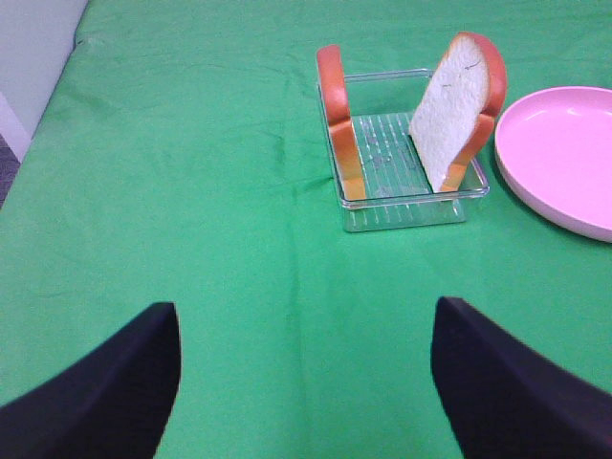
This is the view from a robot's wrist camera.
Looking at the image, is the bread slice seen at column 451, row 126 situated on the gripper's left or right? right
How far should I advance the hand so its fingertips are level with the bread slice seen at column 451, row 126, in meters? 0.331 meters
